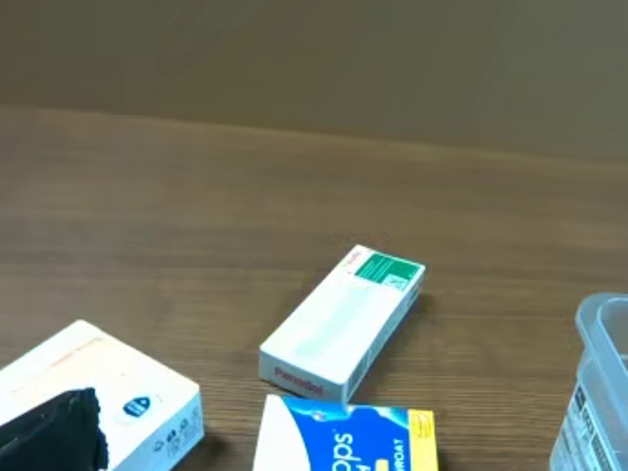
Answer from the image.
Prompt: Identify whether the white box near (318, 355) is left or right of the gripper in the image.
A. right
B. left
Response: B

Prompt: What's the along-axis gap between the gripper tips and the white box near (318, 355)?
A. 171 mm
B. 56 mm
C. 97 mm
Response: A

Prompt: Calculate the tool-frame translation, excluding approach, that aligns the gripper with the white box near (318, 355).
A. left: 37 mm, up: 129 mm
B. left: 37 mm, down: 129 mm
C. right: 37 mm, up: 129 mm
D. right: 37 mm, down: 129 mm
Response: B

